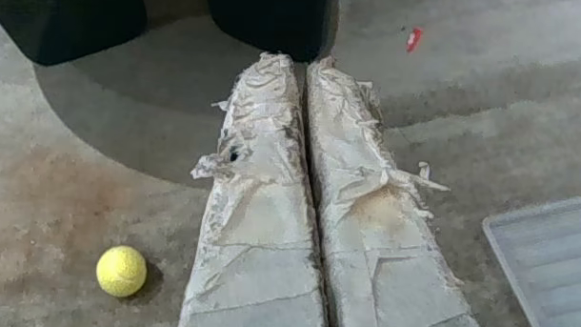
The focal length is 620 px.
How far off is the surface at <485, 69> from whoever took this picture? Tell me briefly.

Depth: 106.2 centimetres.

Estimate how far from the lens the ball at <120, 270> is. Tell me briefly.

That's 80.0 centimetres.

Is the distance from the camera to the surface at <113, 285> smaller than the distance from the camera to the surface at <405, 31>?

Yes.

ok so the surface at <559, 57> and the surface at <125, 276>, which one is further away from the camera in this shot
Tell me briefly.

The surface at <559, 57> is the more distant one.

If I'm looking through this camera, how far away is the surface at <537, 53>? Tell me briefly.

It's roughly 107.7 centimetres from the lens.

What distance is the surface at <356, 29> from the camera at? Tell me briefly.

Roughly 115.5 centimetres.

